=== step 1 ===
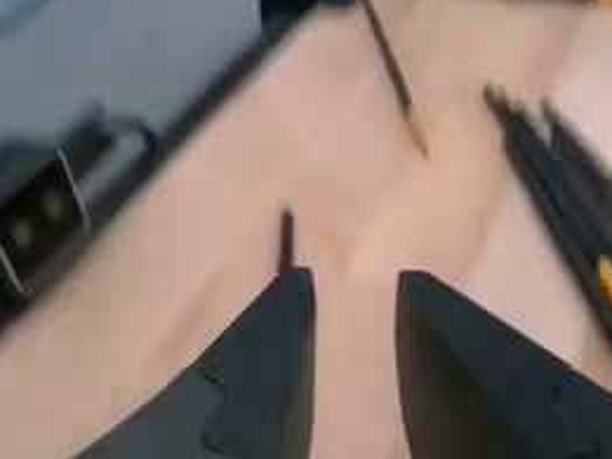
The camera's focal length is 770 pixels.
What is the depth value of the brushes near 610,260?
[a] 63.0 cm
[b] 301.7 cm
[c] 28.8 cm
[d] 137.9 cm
c
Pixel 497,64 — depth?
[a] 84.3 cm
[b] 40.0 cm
b
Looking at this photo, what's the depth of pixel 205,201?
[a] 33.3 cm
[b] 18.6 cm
a
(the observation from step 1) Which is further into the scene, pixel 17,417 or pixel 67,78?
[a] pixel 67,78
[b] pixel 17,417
a
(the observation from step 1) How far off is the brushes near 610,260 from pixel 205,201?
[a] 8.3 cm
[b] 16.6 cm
b
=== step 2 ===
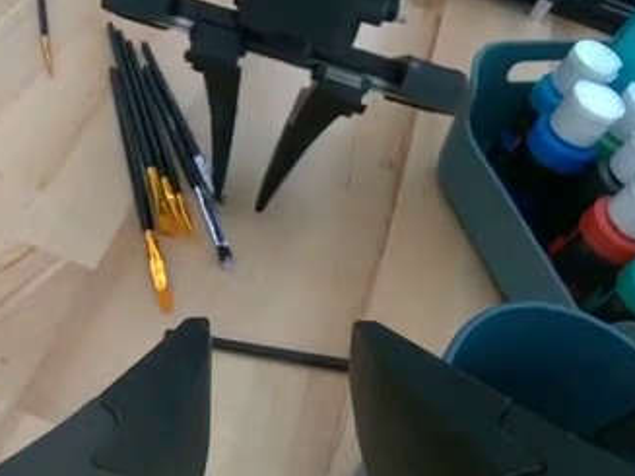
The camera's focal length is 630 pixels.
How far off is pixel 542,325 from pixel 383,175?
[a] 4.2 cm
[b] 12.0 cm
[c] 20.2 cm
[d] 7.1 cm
c
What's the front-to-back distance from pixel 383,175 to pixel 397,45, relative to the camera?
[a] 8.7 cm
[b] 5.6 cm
a
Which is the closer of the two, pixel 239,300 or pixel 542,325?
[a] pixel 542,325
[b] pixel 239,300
a
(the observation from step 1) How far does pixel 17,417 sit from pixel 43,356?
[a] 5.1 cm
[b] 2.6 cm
b
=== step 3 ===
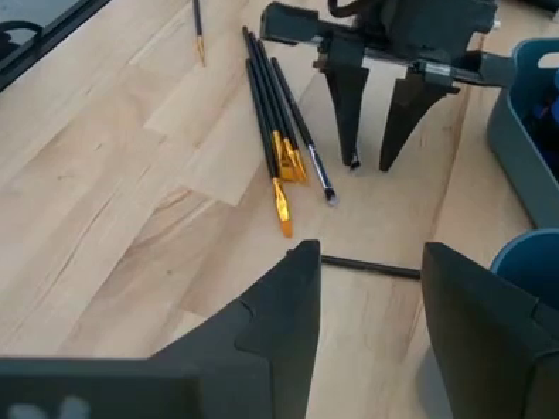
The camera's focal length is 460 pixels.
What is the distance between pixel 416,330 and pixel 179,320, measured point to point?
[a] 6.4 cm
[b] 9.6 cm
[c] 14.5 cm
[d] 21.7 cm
c
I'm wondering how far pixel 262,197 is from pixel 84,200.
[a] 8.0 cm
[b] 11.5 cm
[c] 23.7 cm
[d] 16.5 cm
b
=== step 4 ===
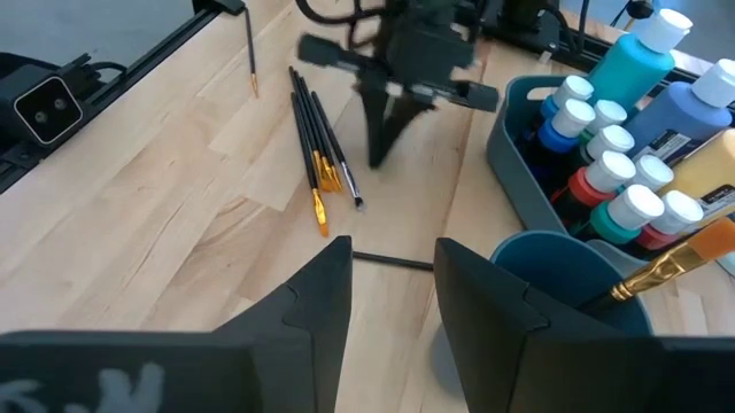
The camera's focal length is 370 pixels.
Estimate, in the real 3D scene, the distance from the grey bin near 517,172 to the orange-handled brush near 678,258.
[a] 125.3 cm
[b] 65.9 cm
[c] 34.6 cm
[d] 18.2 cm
d
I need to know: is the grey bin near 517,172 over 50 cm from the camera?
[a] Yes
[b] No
b
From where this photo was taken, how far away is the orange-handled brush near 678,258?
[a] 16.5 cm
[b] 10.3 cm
a
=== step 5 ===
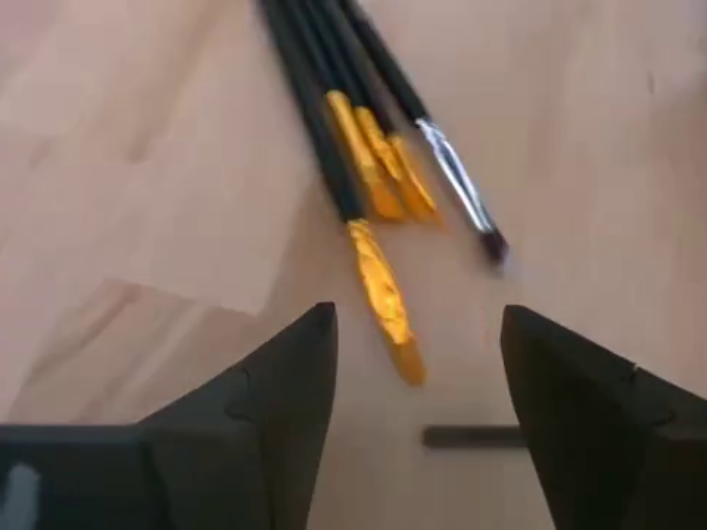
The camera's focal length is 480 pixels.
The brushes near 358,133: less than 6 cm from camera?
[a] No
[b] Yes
a
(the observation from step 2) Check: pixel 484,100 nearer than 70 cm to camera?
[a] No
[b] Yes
b
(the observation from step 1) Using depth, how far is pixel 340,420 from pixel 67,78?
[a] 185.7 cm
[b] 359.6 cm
a
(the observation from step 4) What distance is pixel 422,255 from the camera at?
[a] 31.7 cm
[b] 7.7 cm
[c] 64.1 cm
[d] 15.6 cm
a
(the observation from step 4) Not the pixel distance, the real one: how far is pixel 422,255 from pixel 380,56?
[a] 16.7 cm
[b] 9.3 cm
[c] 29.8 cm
a
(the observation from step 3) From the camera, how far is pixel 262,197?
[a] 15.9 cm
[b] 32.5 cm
b
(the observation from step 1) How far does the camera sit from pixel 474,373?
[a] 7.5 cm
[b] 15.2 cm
a
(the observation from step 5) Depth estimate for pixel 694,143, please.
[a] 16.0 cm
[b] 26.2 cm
a
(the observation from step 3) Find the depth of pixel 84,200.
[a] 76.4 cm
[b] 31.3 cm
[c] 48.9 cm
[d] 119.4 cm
b
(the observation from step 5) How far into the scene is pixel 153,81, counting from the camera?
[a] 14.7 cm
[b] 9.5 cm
a
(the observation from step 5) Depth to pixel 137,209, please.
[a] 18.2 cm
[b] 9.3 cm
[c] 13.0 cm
c
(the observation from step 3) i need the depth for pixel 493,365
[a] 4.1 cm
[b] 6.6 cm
b
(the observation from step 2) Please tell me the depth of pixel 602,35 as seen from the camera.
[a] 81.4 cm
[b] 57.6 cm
b
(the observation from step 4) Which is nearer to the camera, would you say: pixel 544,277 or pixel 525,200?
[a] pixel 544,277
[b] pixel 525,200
a
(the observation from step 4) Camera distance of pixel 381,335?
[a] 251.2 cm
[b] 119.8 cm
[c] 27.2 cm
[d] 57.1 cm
c
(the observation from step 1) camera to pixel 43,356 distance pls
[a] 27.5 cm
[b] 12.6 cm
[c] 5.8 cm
a
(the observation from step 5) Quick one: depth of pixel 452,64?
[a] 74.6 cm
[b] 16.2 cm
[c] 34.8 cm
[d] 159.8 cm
b
